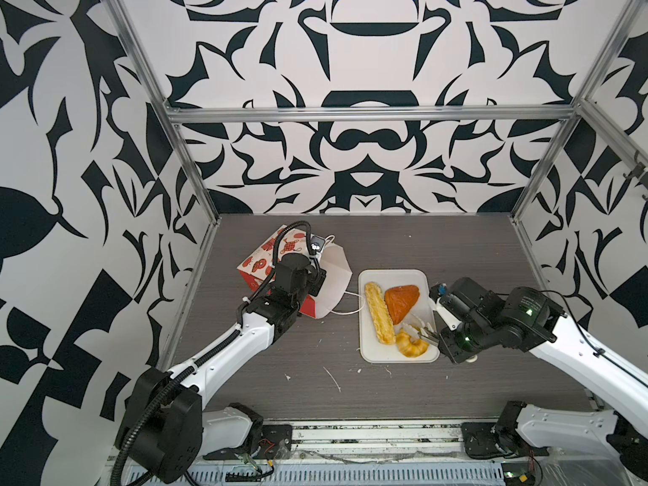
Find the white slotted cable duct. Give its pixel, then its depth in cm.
(198, 475), 71.1 cm
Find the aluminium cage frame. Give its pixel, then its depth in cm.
(177, 116), 94.7 cm
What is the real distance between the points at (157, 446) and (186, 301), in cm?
71.3
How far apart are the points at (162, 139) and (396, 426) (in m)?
1.05
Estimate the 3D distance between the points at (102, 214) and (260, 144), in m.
0.49
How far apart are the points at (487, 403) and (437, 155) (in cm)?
76.8
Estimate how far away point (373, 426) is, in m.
0.78
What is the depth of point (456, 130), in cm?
102.2
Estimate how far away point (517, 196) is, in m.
1.22
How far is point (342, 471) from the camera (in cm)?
71.7
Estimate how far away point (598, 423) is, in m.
0.51
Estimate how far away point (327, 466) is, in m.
0.72
